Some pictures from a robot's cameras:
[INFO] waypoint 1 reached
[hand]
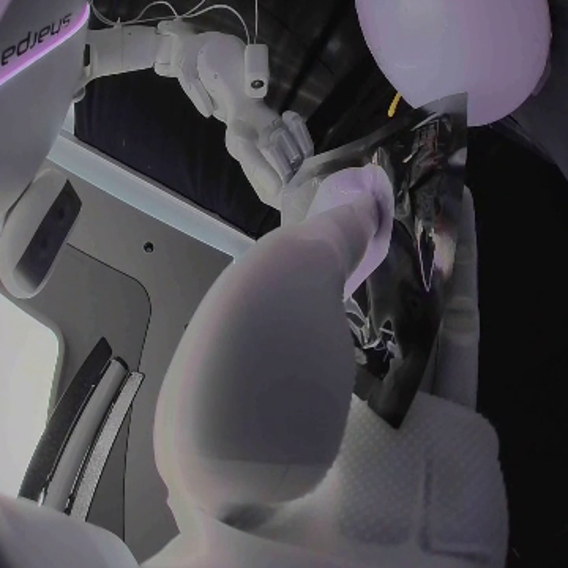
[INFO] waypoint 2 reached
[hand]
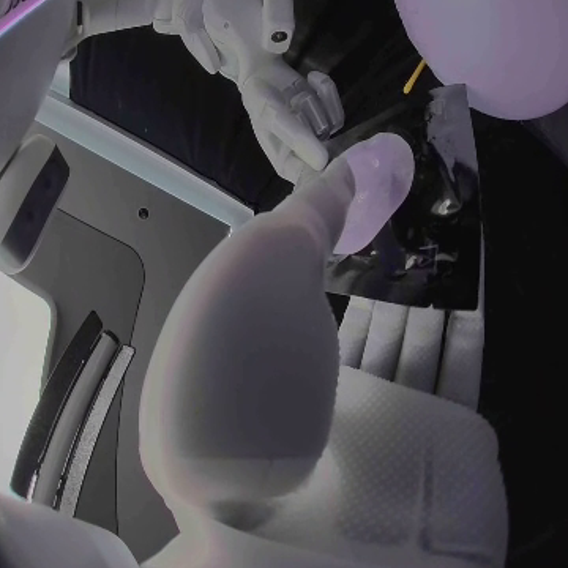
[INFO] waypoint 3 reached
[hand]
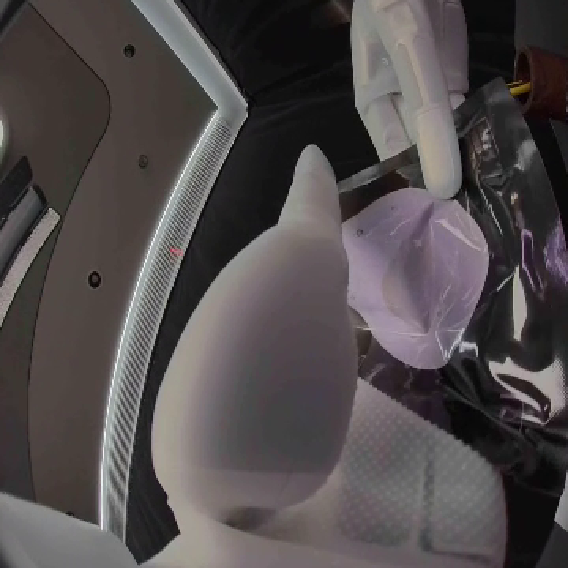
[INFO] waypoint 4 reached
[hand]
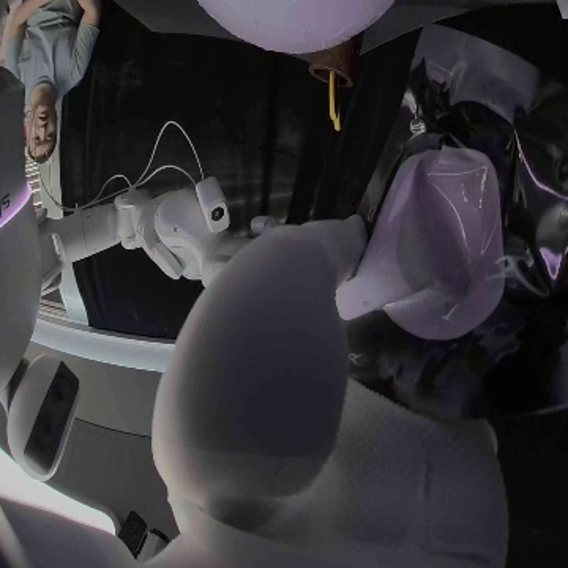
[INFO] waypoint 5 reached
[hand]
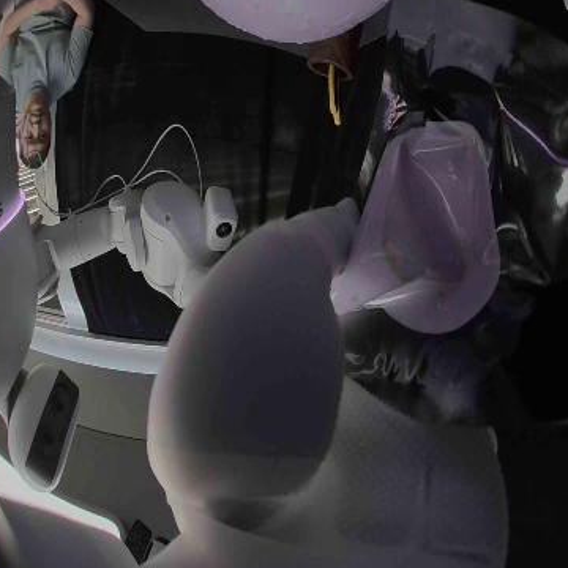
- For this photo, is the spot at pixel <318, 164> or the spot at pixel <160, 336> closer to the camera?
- The spot at pixel <318, 164>.
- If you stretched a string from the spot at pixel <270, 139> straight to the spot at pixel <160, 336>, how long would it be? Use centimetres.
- Approximately 133.8 cm.
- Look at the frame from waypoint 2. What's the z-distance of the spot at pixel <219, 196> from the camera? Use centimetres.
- Approximately 156.7 cm.
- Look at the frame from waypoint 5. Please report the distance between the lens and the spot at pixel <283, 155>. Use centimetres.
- Approximately 107.2 cm.
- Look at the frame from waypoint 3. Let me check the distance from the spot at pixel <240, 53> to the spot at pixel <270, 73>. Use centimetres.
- Approximately 22.1 cm.
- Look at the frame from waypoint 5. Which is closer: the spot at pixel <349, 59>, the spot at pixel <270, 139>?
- The spot at pixel <349, 59>.
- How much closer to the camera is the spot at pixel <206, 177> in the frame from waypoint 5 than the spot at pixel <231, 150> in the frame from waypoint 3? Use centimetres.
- 26.5 cm.
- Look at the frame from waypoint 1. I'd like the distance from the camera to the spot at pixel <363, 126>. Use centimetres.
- Approximately 90.7 cm.
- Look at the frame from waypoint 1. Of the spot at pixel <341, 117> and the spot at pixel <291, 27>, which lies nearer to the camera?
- The spot at pixel <291, 27>.
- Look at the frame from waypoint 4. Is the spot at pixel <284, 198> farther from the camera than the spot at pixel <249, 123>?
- Yes.
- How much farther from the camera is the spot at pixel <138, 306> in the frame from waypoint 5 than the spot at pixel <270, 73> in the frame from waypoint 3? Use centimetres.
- 21.7 cm.
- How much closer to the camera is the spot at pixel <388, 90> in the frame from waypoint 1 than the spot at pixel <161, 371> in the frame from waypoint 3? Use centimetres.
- 33.4 cm.
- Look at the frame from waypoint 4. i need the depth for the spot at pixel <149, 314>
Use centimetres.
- Approximately 137.7 cm.
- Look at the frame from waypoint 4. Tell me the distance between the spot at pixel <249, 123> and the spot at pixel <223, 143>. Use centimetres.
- Approximately 16.2 cm.
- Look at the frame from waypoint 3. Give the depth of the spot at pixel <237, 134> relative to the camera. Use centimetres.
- Approximately 134.9 cm.
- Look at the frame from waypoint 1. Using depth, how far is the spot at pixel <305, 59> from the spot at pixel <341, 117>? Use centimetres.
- Approximately 33.6 cm.
